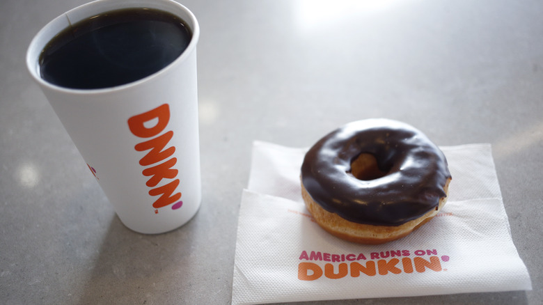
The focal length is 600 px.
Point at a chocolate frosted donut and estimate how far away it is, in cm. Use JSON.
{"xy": [374, 180], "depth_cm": 34.6}
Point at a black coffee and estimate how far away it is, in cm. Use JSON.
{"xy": [114, 49], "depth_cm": 32.3}
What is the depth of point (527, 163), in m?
0.400
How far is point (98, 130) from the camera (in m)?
0.307
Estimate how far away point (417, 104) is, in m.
0.458
